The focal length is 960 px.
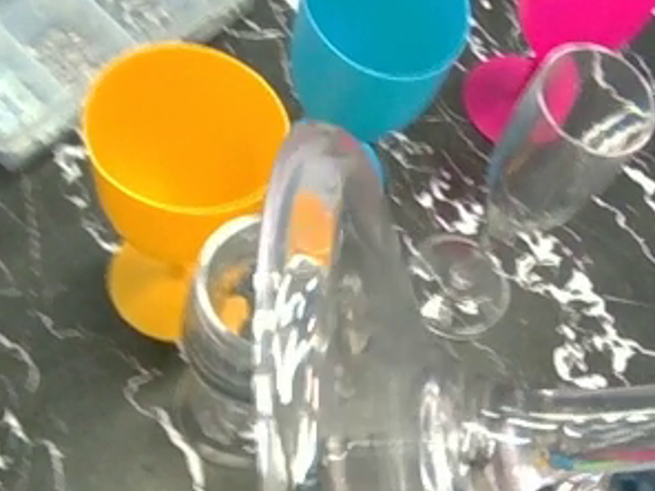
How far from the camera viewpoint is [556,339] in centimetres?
58.6

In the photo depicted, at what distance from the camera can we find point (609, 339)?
1.944 ft

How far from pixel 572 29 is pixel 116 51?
0.260 m

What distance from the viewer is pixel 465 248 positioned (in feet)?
1.974

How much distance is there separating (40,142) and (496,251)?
279 millimetres

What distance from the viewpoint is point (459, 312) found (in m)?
0.582

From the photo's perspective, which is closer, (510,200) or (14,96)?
(510,200)

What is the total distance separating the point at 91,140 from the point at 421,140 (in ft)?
0.890

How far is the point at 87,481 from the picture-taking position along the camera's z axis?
19.92 inches

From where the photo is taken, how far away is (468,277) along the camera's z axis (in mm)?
594

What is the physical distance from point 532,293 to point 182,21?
270mm

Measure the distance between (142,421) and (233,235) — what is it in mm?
183

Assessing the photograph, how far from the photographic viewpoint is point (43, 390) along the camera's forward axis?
1.715 feet

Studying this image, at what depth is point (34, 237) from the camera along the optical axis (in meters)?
0.559

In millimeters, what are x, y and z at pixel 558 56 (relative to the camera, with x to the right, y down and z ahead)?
(99, -79, 407)

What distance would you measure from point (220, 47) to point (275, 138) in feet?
0.715

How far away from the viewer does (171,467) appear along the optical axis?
516 millimetres

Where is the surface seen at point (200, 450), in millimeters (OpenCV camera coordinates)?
(-68, 112, 522)

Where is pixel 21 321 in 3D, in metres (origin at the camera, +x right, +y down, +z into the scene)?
(-0.166, 0.043, 0.537)
